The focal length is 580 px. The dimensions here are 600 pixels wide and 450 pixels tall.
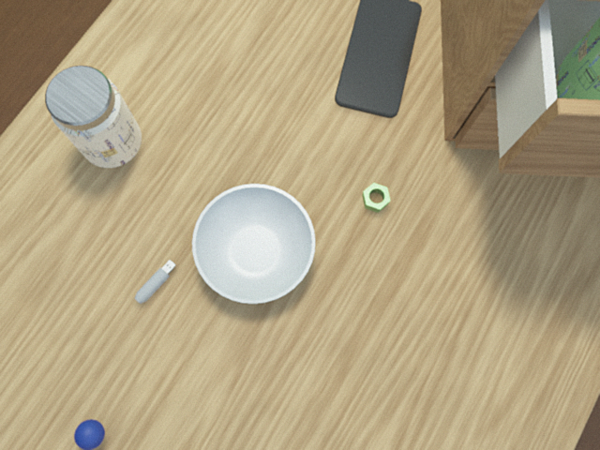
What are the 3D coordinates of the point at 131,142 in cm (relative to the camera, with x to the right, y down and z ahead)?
(-17.4, -8.6, 59.9)

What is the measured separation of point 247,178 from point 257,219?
0.161 ft

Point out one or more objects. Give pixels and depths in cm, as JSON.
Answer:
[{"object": "plug", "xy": [155, 282], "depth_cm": 57.9}, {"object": "ball", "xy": [89, 434], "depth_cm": 52.8}, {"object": "bowl", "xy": [253, 243], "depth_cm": 60.1}, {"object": "nut", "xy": [379, 190], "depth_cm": 61.4}]

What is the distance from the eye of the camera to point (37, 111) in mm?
640

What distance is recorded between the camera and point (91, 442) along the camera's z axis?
0.529m

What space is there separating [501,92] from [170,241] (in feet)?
1.156

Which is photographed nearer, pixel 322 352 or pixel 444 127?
pixel 322 352

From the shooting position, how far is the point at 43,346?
1.882 feet

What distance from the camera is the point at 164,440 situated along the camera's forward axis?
553 mm

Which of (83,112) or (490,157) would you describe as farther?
(490,157)

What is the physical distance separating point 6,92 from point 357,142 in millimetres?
1012

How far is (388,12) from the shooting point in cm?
67.2

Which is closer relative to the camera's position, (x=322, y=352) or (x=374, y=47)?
(x=322, y=352)

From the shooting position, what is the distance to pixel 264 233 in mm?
604

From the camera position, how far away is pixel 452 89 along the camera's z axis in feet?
2.022

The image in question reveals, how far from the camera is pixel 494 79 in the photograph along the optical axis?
20.31 inches

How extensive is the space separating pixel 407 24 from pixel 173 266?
381mm

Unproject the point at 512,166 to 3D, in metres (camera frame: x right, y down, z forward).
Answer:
(0.174, -0.048, 0.474)
